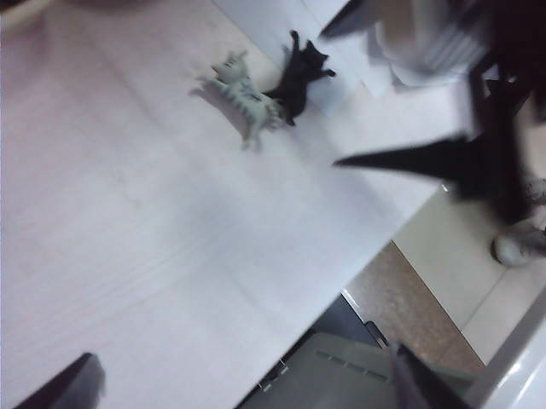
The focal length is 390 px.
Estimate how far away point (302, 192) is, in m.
0.28
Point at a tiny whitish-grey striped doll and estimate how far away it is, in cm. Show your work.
Pixel: (260, 110)
Edge pixels: (221, 64), (262, 127)
Span in pixels = sqrt((262 - 221)^2 + (127 - 64)^2) = 75 px
True span: about 4.9 cm
Depth = focal length * true span / span in pixels = 390 * 4.9 / 75 = 25.5 cm
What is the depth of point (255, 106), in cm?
25.9
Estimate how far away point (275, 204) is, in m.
0.27
